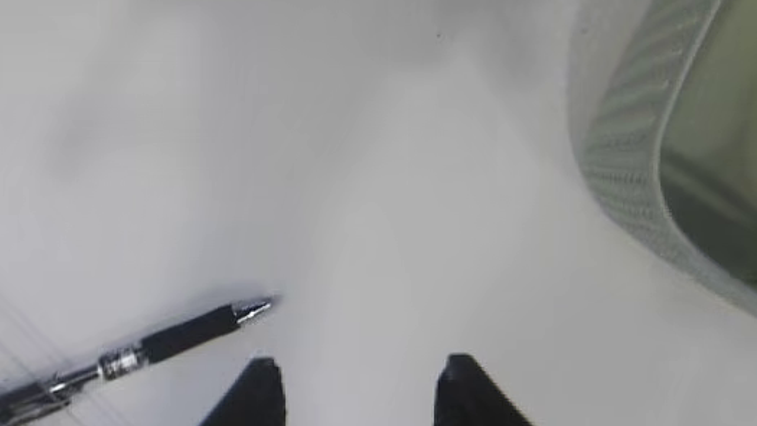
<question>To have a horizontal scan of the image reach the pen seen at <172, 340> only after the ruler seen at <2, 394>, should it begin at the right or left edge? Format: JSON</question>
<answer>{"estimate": "left"}</answer>
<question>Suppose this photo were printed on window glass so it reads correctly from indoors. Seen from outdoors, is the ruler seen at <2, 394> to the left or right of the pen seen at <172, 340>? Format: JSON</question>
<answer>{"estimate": "right"}</answer>
